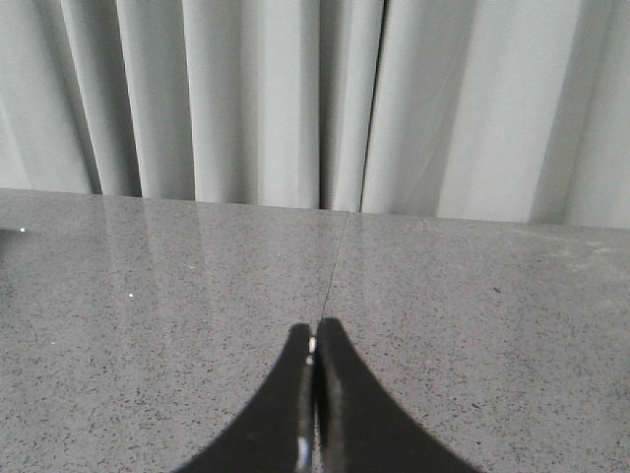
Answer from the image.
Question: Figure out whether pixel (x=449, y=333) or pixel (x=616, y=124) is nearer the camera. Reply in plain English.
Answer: Pixel (x=449, y=333) is nearer the lens.

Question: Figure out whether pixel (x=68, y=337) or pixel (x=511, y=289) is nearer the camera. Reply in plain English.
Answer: Pixel (x=68, y=337) is nearer the lens.

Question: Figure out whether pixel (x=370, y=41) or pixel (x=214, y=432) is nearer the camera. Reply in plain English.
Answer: Pixel (x=214, y=432) is nearer the lens.

